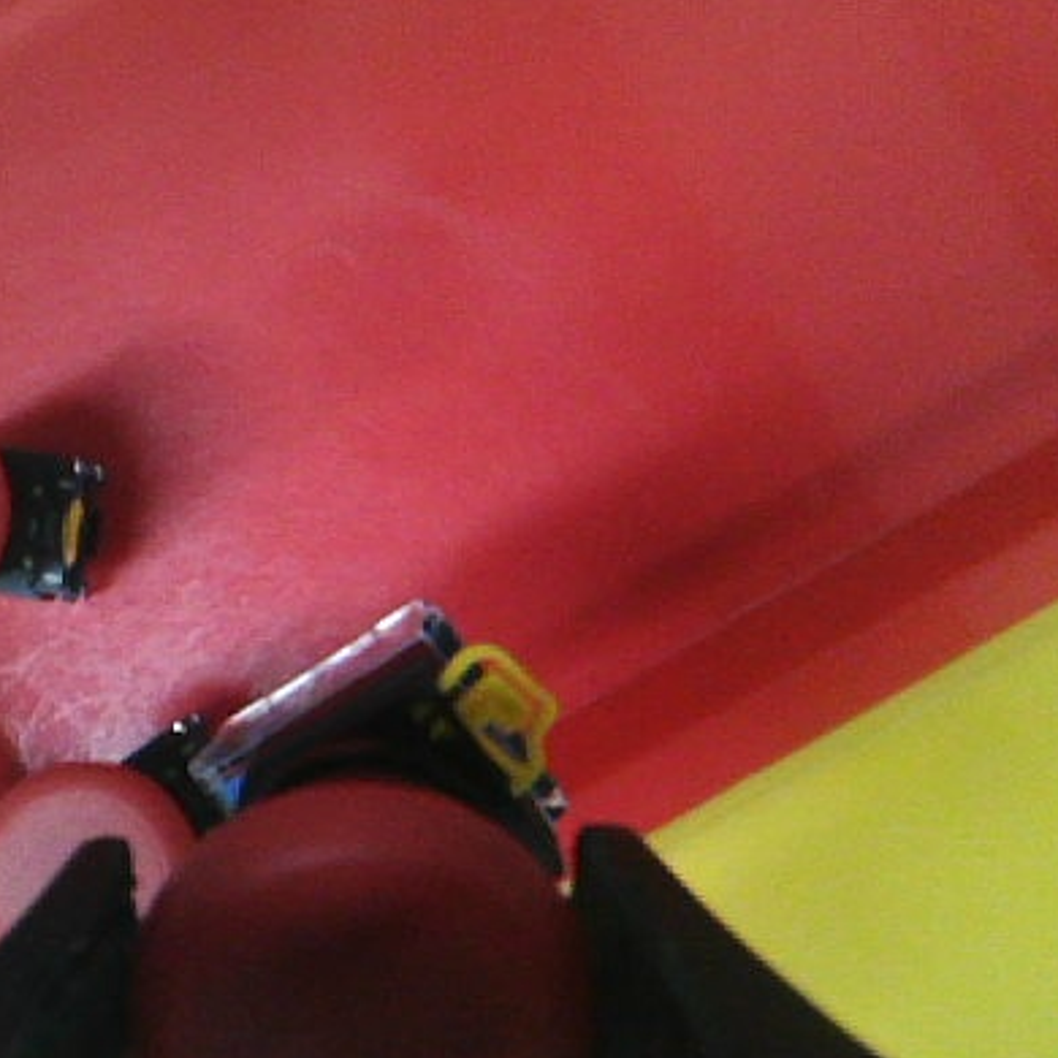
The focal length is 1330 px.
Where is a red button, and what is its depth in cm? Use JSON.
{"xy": [362, 969], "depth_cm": 9.8}
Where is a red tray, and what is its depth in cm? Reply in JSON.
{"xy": [733, 326], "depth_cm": 29.1}
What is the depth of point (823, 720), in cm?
26.0
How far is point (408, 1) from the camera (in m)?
0.297
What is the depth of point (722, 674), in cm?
27.3
